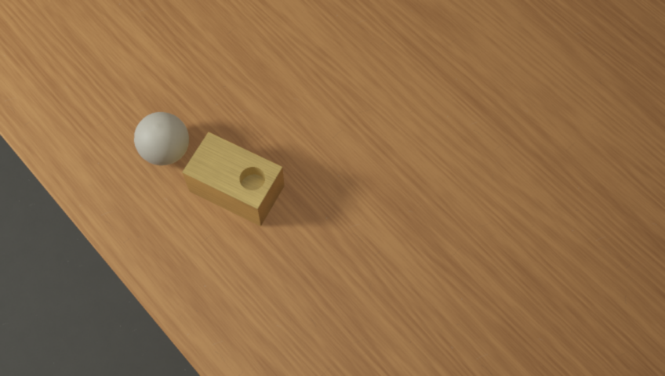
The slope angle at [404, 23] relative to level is 0 degrees.
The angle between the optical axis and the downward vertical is 24 degrees.
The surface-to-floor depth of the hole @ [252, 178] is 2.2 centimetres.
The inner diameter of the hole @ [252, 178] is 3.1 centimetres.
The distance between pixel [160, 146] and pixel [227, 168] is 8.7 centimetres.
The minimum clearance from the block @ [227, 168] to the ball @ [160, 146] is 2.2 centimetres.
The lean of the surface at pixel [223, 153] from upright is 90 degrees.
